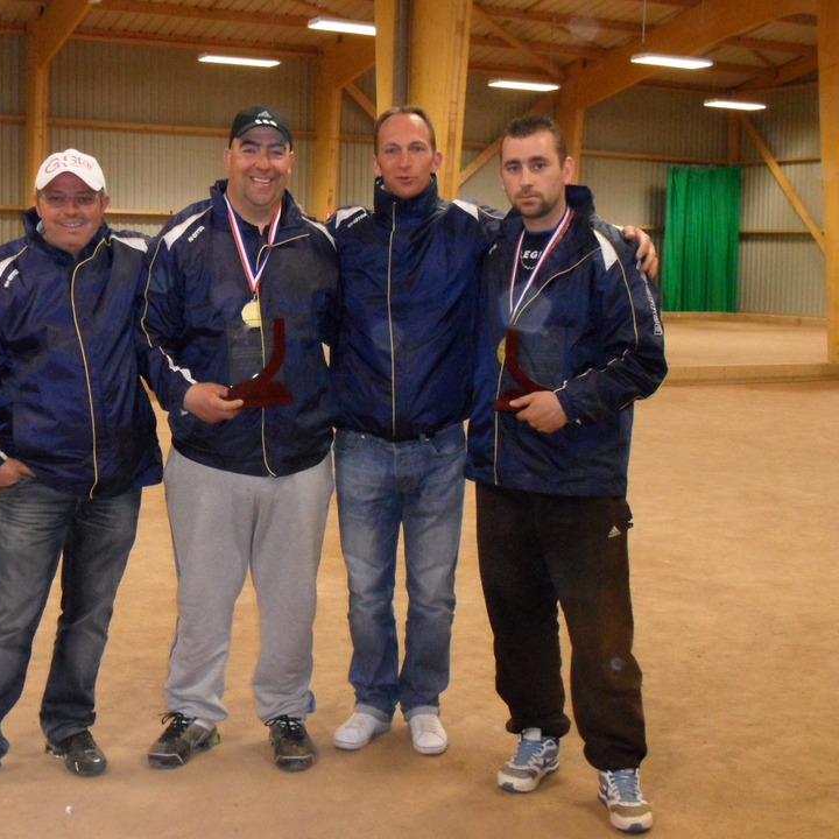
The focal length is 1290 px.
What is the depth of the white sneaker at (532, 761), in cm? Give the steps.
Edges: (548, 736), (514, 793)
Real size parallel to the image plane ≈ 17.7 cm
Size in pixels = sqrt((548 - 514)^2 + (793 - 736)^2) = 66 px
Distance from the camera = focal length * real size / size in pixels = 1290 * 17.7 / 66 = 346.0 cm
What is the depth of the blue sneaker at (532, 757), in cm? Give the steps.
Edges: (539, 729), (503, 790)
Real size parallel to the image plane ≈ 18.9 cm
Size in pixels = sqrt((539 - 503)^2 + (790 - 729)^2) = 71 px
Distance from the camera = focal length * real size / size in pixels = 1290 * 18.9 / 71 = 343.4 cm
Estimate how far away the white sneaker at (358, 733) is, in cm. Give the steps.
Edges: (335, 748), (379, 718)
Real size parallel to the image plane ≈ 15.3 cm
Size in pixels = sqrt((379 - 335)^2 + (748 - 718)^2) = 53 px
Distance from the camera = focal length * real size / size in pixels = 1290 * 15.3 / 53 = 372.4 cm
